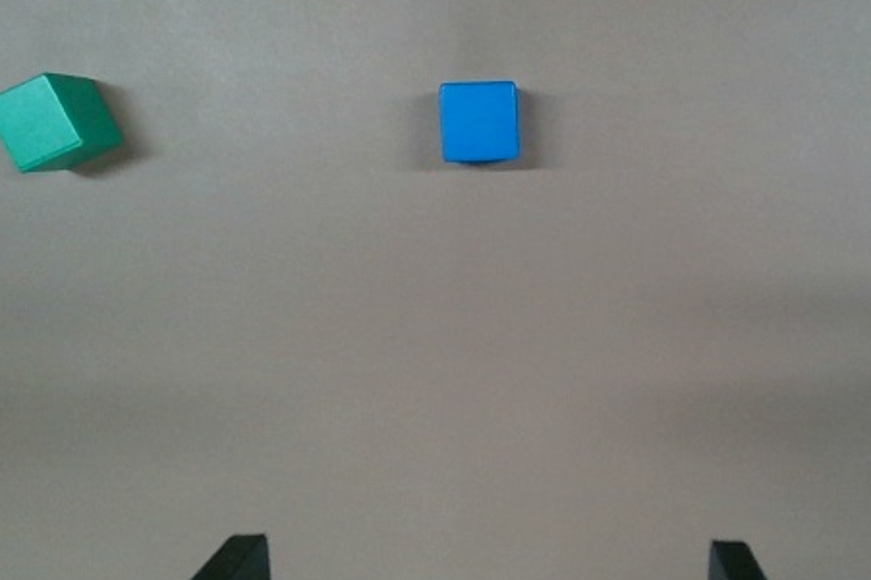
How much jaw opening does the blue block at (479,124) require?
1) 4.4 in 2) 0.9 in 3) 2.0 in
3)
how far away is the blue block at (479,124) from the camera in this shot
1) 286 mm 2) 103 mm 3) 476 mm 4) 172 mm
3)
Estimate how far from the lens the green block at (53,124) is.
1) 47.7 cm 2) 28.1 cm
1)
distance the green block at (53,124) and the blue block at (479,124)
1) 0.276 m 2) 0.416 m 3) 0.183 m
1)
